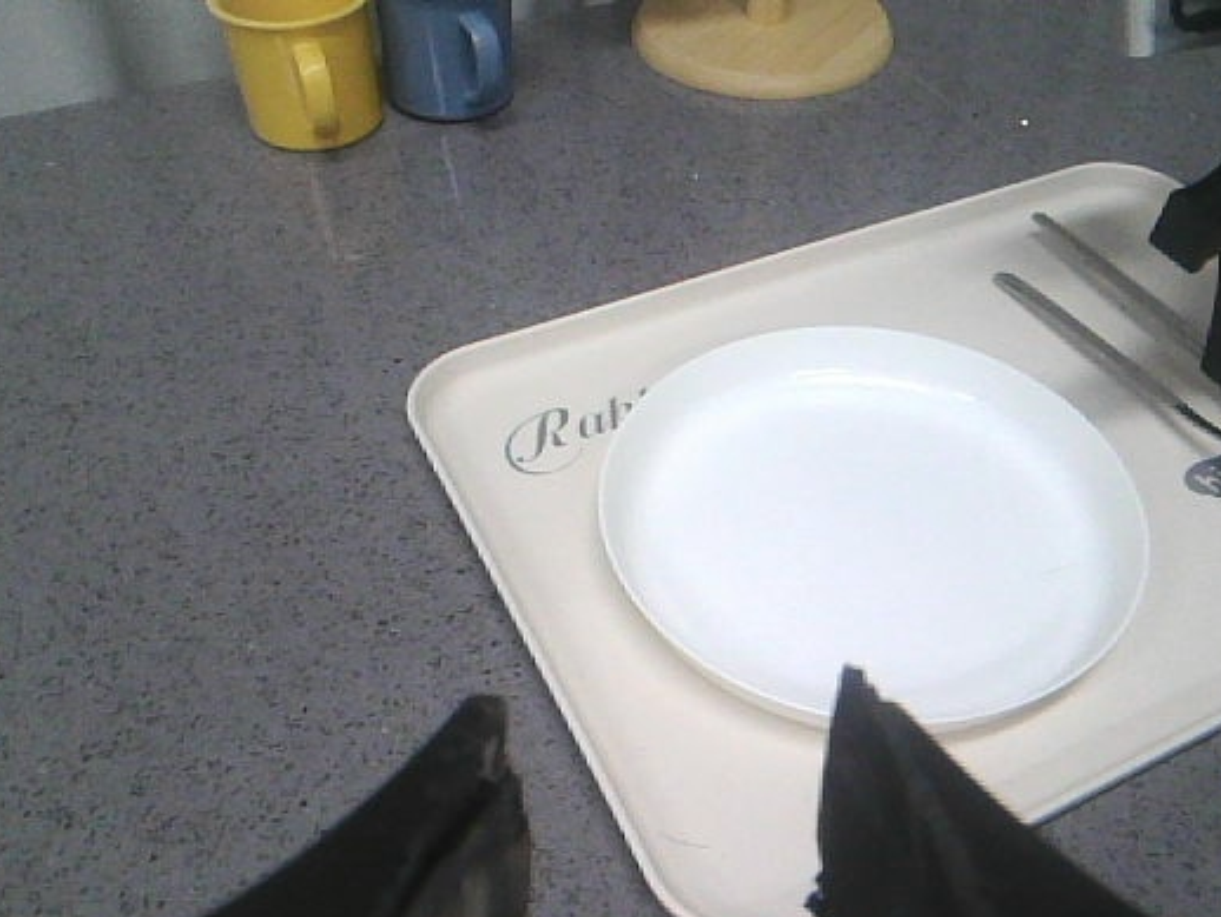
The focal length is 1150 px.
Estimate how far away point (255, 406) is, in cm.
44.8
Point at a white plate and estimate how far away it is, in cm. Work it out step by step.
Position in the image: (880, 500)
Endpoints: (598, 516), (1145, 534)
Span in pixels = √((1145 − 598)² + (534 − 516)²) = 547 px
True span ≈ 18.3 cm
Depth = focal length × true span / span in pixels = 1150 × 18.3 / 547 = 38.5 cm
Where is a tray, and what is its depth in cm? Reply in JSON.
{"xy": [708, 776], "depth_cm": 33.9}
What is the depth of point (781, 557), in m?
0.40
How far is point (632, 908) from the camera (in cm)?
31.2
